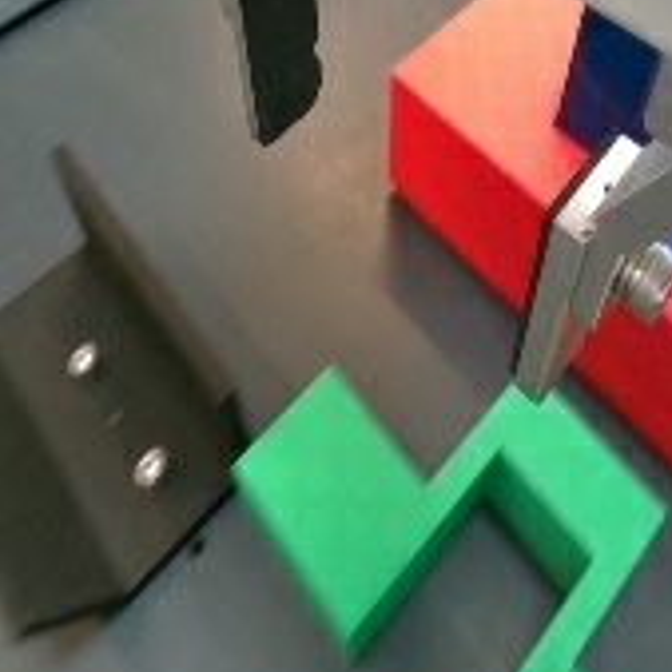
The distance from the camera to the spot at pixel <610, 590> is 7.6 inches.
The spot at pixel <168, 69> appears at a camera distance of 13.9 inches.
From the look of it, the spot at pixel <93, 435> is 9.8 inches from the camera.
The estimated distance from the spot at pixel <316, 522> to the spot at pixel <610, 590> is 3.8 inches.
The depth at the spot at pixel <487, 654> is 8.4 inches.
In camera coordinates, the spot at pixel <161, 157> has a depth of 12.8 inches.
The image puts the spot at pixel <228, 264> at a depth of 11.5 inches.
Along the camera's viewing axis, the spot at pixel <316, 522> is 8.1 inches out.
